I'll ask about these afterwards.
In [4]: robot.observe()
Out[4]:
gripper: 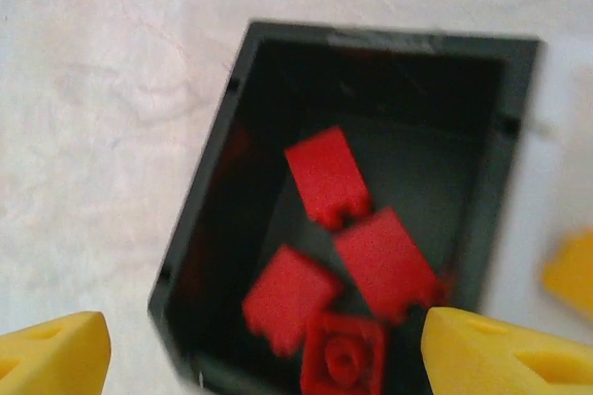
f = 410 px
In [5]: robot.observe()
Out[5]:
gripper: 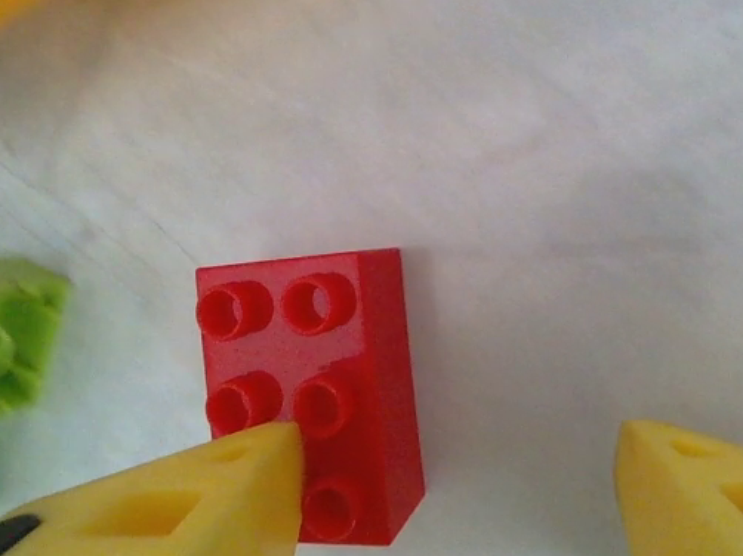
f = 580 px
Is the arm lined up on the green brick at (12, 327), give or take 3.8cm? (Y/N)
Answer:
N
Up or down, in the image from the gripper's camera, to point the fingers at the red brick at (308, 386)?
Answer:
up
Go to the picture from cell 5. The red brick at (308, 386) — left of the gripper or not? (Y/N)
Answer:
Y
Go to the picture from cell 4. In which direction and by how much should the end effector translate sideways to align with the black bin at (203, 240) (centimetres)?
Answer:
2.7cm left
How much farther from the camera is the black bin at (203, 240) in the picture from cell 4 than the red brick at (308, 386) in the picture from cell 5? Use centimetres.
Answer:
9.3cm
